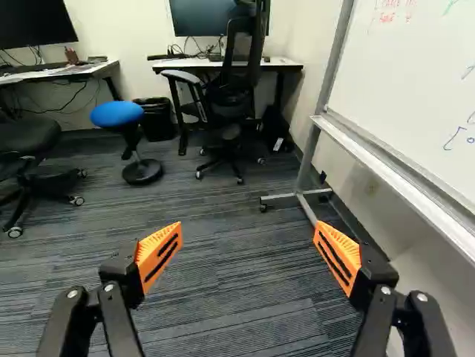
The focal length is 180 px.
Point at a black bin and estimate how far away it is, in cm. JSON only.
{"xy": [156, 120], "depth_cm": 186.2}
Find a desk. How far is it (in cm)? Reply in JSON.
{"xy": [286, 62], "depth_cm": 161.2}
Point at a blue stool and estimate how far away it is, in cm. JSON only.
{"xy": [117, 114], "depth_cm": 108.9}
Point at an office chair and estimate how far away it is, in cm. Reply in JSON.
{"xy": [231, 104], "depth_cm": 122.0}
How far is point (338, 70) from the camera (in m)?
0.747
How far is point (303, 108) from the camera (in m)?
1.630
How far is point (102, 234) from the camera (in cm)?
111.4
